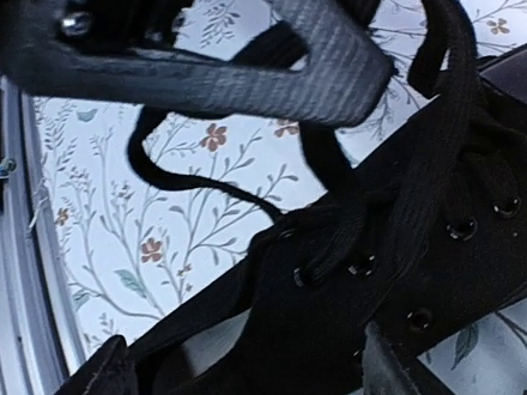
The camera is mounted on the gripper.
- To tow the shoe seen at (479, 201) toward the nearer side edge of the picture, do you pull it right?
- Yes.
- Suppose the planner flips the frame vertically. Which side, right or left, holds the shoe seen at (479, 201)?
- Right.
